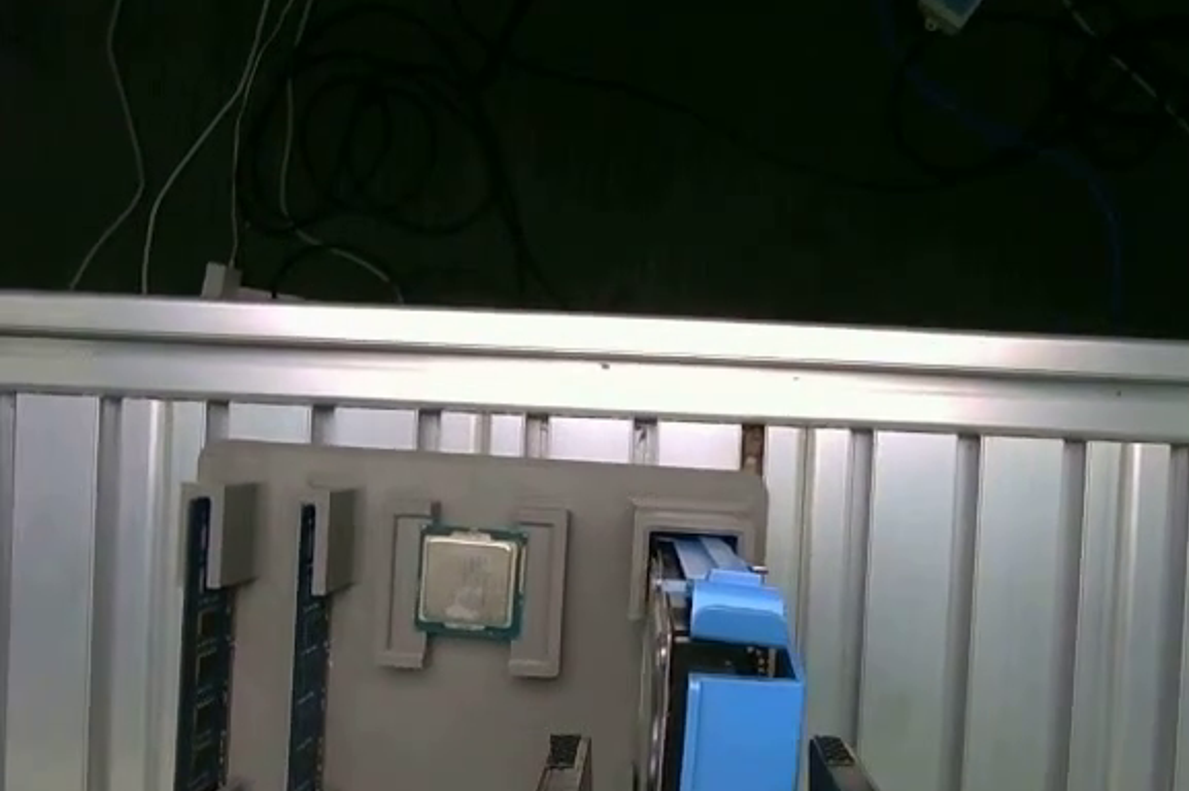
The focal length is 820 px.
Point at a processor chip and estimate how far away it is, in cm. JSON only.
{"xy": [468, 567], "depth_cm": 28.3}
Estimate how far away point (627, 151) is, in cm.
113.6
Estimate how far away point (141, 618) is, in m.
0.303
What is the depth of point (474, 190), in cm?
114.0
